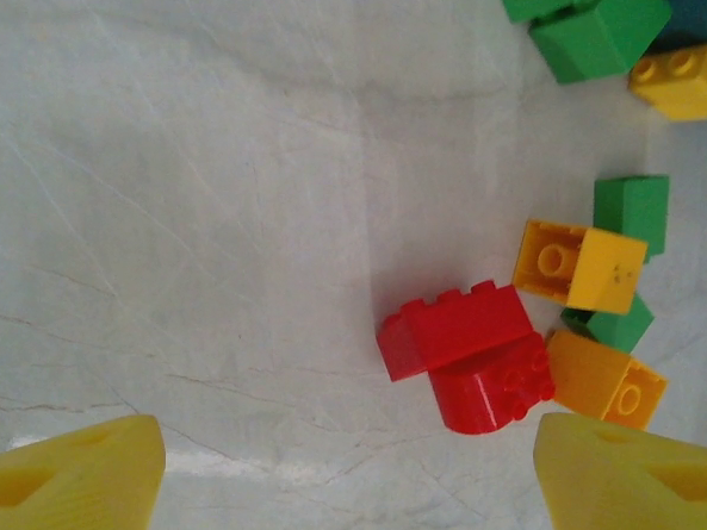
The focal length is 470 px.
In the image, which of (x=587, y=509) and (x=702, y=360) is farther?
(x=702, y=360)

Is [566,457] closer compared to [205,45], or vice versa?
[566,457]

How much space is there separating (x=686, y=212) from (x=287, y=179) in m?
0.225

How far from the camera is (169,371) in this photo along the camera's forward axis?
15.5 cm

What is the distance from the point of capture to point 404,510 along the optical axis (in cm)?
21.1

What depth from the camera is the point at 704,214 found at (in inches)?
10.34

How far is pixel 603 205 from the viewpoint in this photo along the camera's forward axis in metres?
0.219

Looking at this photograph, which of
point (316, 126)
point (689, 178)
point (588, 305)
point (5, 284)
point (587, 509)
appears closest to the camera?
point (587, 509)

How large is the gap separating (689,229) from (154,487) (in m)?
0.289

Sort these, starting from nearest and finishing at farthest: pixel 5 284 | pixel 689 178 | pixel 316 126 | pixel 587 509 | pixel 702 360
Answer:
1. pixel 587 509
2. pixel 5 284
3. pixel 316 126
4. pixel 689 178
5. pixel 702 360

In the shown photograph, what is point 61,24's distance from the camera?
0.409 feet

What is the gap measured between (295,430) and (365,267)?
0.068 metres

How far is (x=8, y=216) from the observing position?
0.128m

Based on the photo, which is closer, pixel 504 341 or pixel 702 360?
pixel 504 341

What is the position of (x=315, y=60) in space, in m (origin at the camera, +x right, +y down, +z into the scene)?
(-0.013, -0.069, 0.156)

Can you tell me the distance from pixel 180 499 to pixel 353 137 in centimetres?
14.3

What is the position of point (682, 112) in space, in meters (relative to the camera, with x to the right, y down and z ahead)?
(0.154, -0.072, 0.219)

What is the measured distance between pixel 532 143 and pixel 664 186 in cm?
7.3

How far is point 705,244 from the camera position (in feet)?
0.881

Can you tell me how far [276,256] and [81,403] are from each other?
7.7cm

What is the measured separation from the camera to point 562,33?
17.9 cm

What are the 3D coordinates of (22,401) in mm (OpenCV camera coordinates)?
(-100, 41, 138)

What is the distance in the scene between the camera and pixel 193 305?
15.4cm
